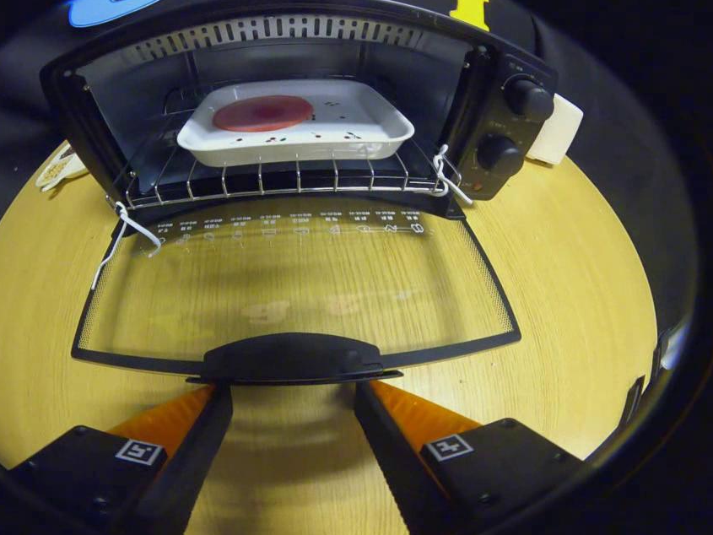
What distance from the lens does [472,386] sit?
0.172m

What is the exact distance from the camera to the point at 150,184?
0.163m

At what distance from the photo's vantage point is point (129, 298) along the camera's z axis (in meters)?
0.157

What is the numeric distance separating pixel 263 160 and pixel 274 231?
7.0cm

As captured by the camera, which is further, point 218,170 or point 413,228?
point 413,228

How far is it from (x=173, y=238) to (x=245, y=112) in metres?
0.135

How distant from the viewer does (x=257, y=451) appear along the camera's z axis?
12.6 centimetres

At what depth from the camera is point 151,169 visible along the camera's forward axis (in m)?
0.166

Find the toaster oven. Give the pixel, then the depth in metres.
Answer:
(288, 110), 0.184 metres

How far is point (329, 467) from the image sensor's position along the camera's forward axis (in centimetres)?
12.8

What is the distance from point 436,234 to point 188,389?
0.235 meters

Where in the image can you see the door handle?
[293, 358]

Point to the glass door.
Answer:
[297, 283]

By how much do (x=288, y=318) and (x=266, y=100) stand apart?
0.683 feet

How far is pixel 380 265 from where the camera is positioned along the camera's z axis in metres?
0.207

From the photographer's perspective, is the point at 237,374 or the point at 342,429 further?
the point at 342,429

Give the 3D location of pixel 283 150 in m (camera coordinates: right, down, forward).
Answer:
(-0.041, -0.083, 0.151)

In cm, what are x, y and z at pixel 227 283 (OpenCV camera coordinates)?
(-9.0, 1.3, 17.9)

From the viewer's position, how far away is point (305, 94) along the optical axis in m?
0.203

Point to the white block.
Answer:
[556, 131]
